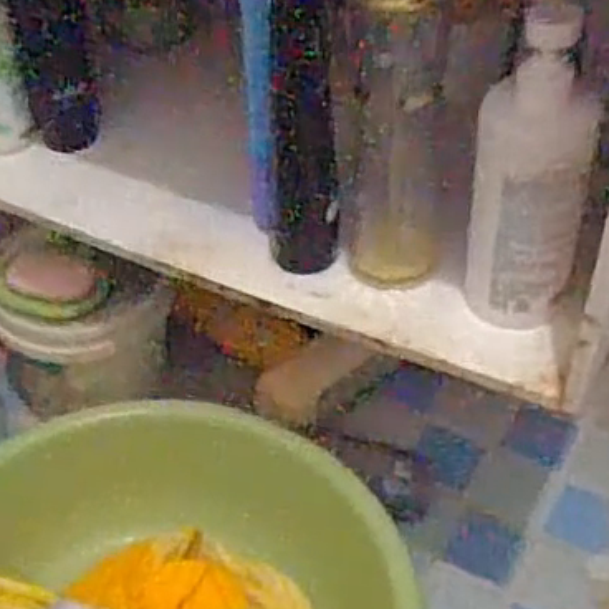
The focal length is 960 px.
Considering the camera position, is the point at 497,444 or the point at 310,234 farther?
the point at 497,444

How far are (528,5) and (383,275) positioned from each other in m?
0.21

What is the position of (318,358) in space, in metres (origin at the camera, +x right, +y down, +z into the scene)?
(0.013, 0.055, 0.977)

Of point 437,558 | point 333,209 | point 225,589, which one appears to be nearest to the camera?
point 333,209

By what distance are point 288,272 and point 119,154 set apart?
0.683 ft

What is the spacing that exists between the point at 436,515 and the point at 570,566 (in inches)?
5.24

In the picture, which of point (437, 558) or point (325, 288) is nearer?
point (325, 288)

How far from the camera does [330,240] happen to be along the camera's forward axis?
0.69 meters

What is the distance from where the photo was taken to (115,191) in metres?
0.81

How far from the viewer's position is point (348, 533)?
778mm

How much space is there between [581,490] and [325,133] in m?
0.52

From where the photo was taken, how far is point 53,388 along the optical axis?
0.94m

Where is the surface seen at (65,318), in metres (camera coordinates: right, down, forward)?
(-0.226, 0.013, 0.896)

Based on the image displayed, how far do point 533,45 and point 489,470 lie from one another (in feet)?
1.75

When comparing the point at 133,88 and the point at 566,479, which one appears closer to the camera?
the point at 133,88

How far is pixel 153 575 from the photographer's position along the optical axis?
0.77 meters

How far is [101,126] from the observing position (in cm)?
80.0

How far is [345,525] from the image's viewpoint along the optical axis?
0.78 m

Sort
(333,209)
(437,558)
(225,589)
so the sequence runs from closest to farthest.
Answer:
(333,209) → (225,589) → (437,558)

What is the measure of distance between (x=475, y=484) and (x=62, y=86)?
1.791 feet

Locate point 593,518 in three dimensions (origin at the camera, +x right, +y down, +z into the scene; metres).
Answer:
(0.283, 0.211, 0.960)

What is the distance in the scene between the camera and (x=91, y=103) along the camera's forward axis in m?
0.79

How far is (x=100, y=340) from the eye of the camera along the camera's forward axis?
904 mm
